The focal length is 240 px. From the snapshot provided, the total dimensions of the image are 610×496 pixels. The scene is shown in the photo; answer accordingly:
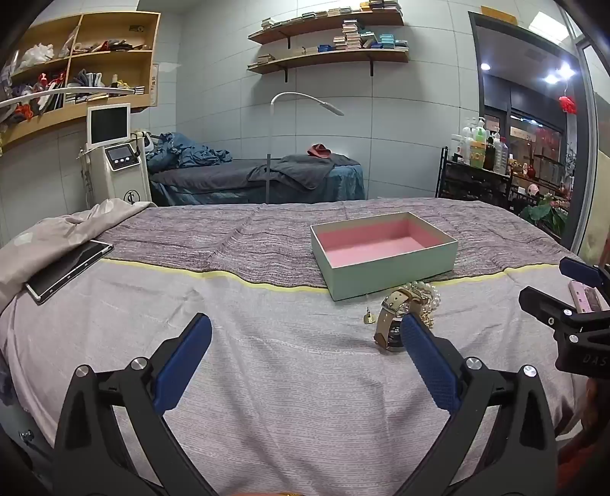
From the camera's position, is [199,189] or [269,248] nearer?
[269,248]

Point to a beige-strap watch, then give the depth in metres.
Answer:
(395, 317), 0.190 metres

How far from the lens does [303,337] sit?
0.742 feet

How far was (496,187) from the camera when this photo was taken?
2.522 feet

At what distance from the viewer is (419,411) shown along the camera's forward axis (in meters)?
0.134

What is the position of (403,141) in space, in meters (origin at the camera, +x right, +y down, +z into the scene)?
(0.645, -0.687, 1.327)

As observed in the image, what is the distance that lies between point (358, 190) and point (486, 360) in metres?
1.245

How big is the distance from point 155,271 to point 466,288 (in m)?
0.478

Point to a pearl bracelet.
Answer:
[429,292]

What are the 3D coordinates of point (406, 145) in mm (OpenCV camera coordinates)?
(665, -659, 1329)

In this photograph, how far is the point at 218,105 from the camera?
6.237ft

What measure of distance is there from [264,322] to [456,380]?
8.58 inches

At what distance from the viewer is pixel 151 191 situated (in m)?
1.578

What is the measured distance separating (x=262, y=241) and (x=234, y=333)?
0.763 ft

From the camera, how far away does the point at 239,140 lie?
6.359ft

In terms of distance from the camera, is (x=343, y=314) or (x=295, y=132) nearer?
(x=343, y=314)

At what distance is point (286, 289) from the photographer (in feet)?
1.029

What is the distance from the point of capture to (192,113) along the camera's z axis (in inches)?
82.81

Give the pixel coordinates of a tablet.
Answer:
(68, 271)

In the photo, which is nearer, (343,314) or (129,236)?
(343,314)
